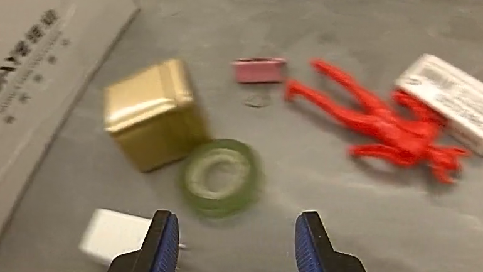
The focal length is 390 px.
Suppose the white printed packet seen at <457, 102> gets flicked horizontally so it leaves the picture as soon as possible. Does it go right or left?
a. left
b. right
b.
If I drag the green translucent tape roll straight toward the white printed packet seen at <457, 102>, which way does it move in the image, right or left?
a. left
b. right
b.
Which way should the gold square tin seen at <154, 114> slide to get farther from the centre of the photo, left or right?
a. left
b. right
a.
